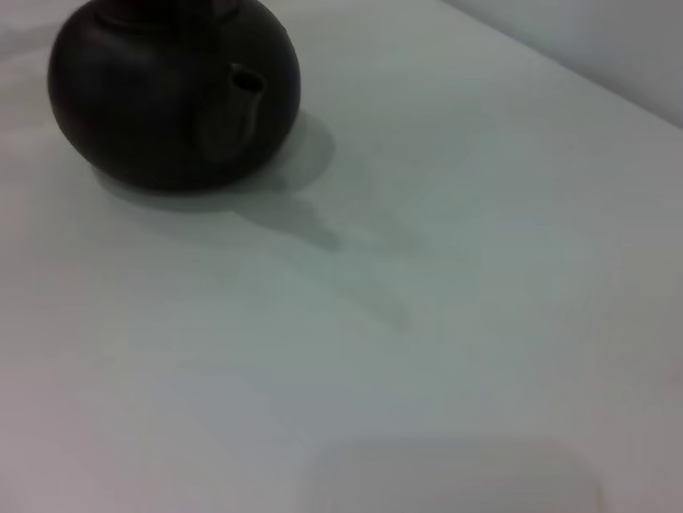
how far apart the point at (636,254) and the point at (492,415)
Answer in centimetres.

About 12.9 cm.

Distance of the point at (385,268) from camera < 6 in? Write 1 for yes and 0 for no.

0

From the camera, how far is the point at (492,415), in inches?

About 10.1 in.

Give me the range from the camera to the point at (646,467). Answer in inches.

About 9.5 in.

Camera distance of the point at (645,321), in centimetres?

About 29.4 cm.

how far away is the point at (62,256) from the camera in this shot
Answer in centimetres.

About 32.3 cm.

